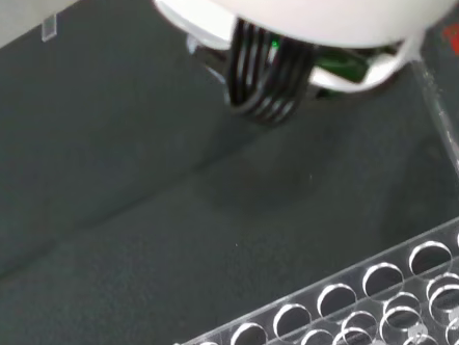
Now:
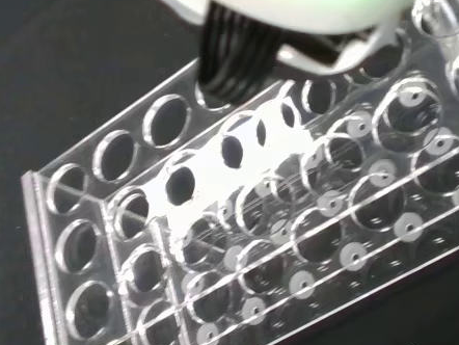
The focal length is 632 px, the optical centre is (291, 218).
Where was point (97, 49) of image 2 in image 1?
[201, 236]
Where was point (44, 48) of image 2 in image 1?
[154, 227]
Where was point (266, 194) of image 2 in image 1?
out of view
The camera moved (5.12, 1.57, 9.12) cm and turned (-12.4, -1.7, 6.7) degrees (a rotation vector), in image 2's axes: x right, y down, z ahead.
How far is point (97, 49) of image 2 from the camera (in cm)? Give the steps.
Match in image 1: (201, 236)
Lens distortion: small
Corrected for the turn = (201, 236) rotated by (12.4, 1.7, -6.7) degrees = (213, 108)
Shift in x = 213 - 97 = 116 px
Pixels from centre = 213 - 291 = -78 px
Depth = (focal length * move right - pixels from centre * move ahead) / shift = (632 * 5.12 - (-78) * 9.12) / 116 = (3235.84 - (-711.36)) / 116 = 3947.2 / 116 = 34.0 cm
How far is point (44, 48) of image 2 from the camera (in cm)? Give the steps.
Match in image 1: (154, 227)
Lens distortion: small
Corrected for the turn = (154, 227) rotated by (12.4, 1.7, -6.7) degrees = (165, 104)
Shift in x = 165 - 44 = 121 px
Pixels from centre = 165 - 291 = -126 px
Depth = (focal length * move right - pixels from centre * move ahead) / shift = (632 * 5.12 - (-126) * 9.12) / 121 = (3235.84 - (-1149.12)) / 121 = 4384.96 / 121 = 36.2 cm
